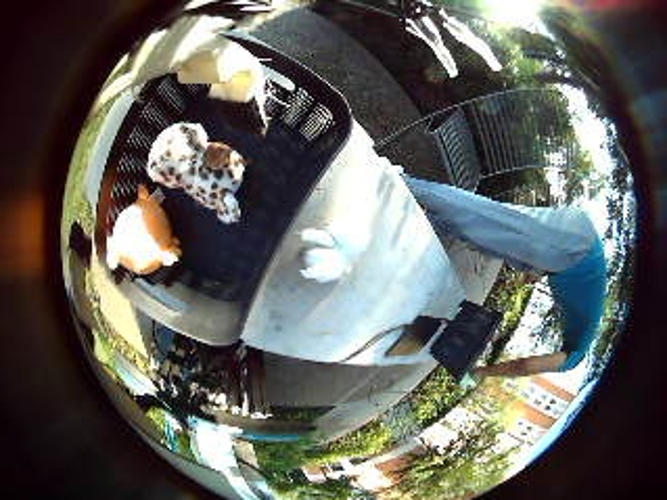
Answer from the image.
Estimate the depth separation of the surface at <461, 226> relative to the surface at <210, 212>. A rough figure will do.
Roughly 25 cm.
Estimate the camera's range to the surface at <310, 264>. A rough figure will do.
Roughly 28 cm.
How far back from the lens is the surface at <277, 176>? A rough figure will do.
Roughly 25 cm.
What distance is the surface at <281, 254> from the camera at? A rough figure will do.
Roughly 31 cm.
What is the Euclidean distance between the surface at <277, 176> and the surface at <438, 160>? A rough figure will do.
Roughly 133 cm.
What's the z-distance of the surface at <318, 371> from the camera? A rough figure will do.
Roughly 128 cm.
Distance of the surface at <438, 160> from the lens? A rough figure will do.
Roughly 98 cm.
